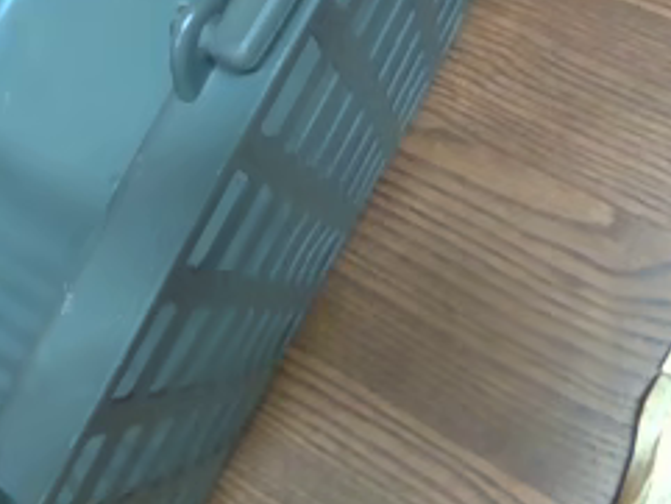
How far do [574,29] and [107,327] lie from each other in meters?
0.32

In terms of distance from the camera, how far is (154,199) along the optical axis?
0.15m

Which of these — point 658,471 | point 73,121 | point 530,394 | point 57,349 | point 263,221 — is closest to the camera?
point 57,349

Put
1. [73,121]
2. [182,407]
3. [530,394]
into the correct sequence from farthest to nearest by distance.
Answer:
[73,121], [530,394], [182,407]

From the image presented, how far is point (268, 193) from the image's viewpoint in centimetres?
23.5

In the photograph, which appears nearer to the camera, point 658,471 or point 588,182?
point 658,471

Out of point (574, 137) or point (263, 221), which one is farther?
point (574, 137)

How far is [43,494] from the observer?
0.15 metres

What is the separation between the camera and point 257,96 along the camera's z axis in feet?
0.50

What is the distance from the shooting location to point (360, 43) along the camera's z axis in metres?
0.24

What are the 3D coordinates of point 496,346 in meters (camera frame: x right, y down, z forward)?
(0.070, 0.041, 0.402)

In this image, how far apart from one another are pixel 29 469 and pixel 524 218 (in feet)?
0.95

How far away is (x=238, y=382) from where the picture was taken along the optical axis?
33.9cm

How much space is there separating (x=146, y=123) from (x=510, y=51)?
17.7 centimetres

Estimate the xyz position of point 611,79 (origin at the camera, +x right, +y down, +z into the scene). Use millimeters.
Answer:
(122, -77, 403)

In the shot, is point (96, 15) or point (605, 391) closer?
point (605, 391)

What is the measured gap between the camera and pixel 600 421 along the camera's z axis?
390 mm

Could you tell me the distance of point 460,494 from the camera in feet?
1.31

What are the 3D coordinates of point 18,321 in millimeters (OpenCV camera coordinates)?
(-156, 34, 440)

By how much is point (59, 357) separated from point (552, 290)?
0.927ft

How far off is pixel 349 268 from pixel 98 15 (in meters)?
0.18

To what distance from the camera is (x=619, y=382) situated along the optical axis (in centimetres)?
38.9

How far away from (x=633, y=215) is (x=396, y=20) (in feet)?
0.57
